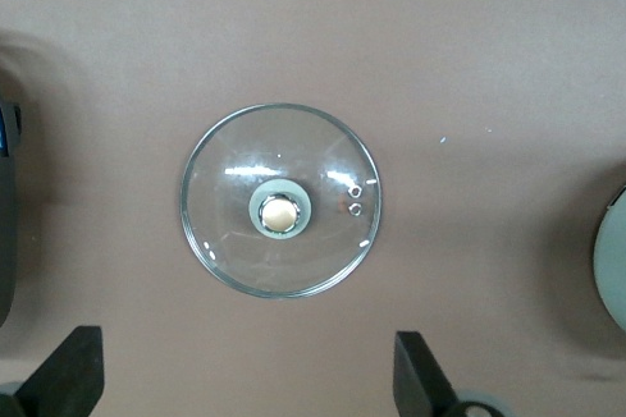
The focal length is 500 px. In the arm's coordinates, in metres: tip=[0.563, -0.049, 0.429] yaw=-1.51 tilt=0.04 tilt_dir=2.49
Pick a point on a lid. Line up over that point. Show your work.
Lid: pixel (280, 200)
Where the gripper would land: (281, 182)
Offset right in the picture ≈ -0.001 m
Offset up in the picture ≈ -0.017 m
Picture right, in the arm's axes = (cos(yaw), sin(yaw)) = (cos(-1.51), sin(-1.51)) = (0.061, -0.998)
Picture up, in the arm's axes = (-sin(yaw), cos(yaw)) = (0.998, 0.061)
Move = offset right * picture right + offset up * picture up = -0.001 * (0.061, -0.998) + (-0.017) * (0.998, 0.061) = (-0.017, 0.000) m
Goal = tip + move = (0.563, -0.049) + (-0.017, 0.000) = (0.546, -0.049) m
Length of the move = sqrt((-0.017)^2 + 0.000^2) = 0.017 m
Lined up already (within 0.02 m)? 0.017 < 0.02, so yes
